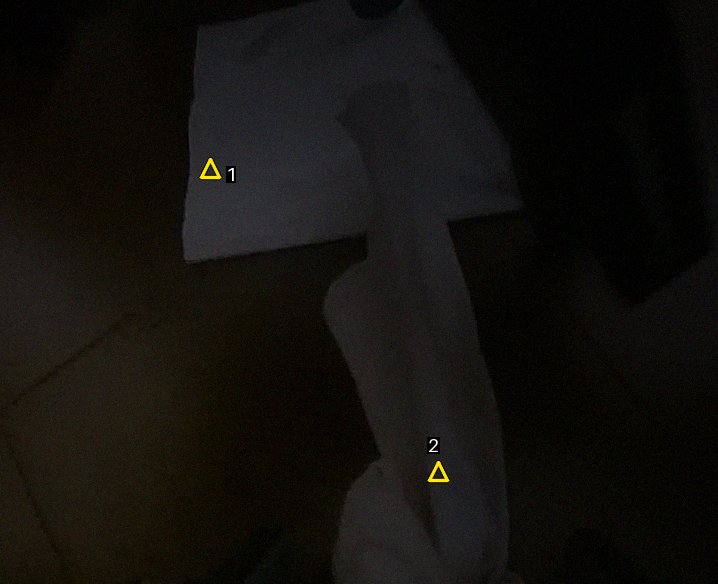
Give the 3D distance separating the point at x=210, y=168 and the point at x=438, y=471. 13 centimetres
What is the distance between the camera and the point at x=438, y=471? 13 centimetres
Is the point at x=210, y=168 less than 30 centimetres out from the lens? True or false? true
